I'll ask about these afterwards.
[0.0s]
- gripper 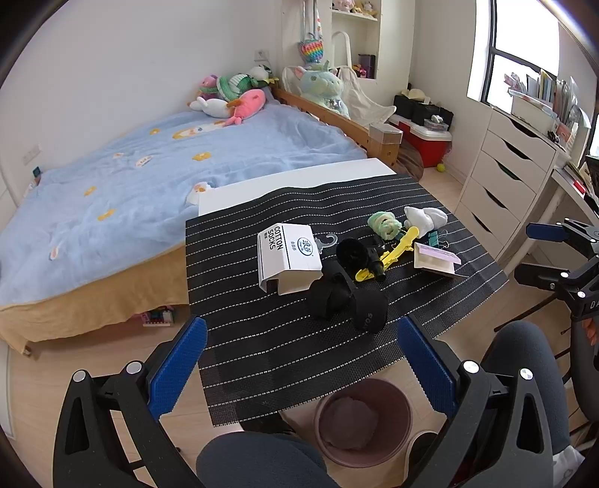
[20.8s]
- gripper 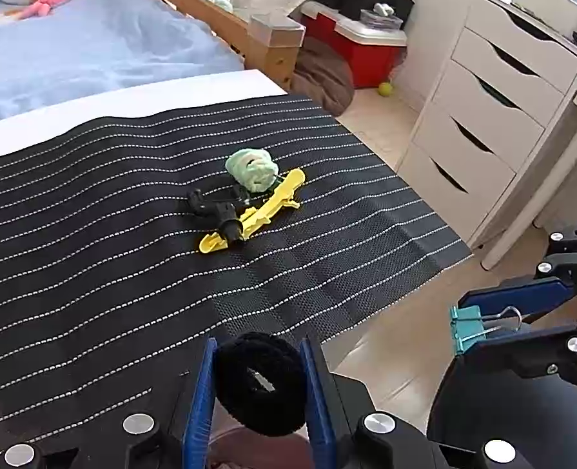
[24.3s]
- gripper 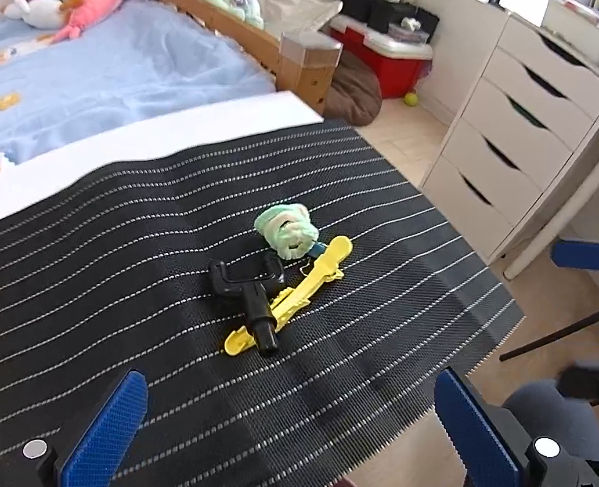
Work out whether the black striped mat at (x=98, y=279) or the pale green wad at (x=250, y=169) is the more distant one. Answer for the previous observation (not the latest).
The pale green wad
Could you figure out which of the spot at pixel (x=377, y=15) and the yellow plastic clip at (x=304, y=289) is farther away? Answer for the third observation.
The spot at pixel (x=377, y=15)
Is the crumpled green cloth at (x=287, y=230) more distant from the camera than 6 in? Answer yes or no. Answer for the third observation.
Yes
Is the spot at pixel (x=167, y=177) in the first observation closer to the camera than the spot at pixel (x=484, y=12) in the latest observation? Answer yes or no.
Yes
